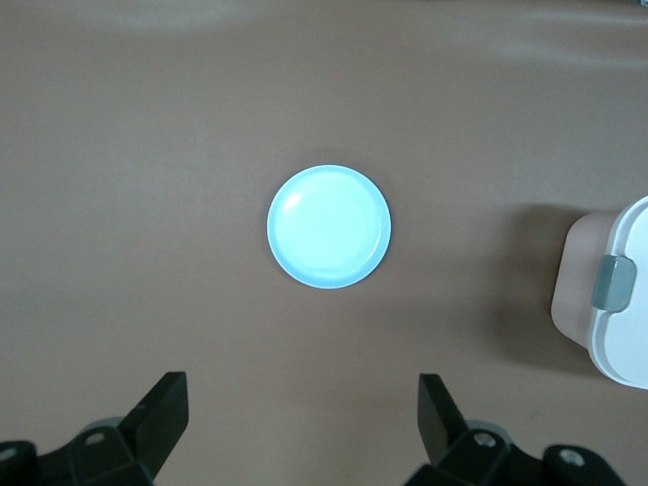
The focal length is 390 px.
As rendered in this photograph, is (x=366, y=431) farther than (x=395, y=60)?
Yes

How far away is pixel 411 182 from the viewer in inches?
23.74

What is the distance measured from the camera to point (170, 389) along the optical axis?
13.5 centimetres

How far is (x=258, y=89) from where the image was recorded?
0.593 metres

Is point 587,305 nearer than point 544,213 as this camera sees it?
Yes

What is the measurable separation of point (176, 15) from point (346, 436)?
707 mm

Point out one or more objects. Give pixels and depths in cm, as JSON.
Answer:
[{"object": "table", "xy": [305, 405], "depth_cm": 63.1}, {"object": "white lidded box", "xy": [624, 305], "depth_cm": 45.6}, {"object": "light blue plate", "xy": [330, 227], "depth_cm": 60.4}]

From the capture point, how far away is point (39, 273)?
616mm

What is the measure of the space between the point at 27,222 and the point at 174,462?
0.451 meters

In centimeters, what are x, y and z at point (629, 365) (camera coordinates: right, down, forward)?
(36.1, 14.1, 46.5)

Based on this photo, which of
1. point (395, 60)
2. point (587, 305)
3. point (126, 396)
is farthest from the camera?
point (126, 396)

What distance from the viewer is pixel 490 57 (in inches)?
23.13

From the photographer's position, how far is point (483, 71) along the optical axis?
1.933ft

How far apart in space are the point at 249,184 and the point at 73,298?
0.335 m

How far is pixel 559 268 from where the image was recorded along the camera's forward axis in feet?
1.977

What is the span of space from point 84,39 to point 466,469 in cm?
73.5

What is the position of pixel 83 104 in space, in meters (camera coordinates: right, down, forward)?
(-0.373, -0.218, 0.595)

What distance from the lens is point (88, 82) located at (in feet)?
1.944
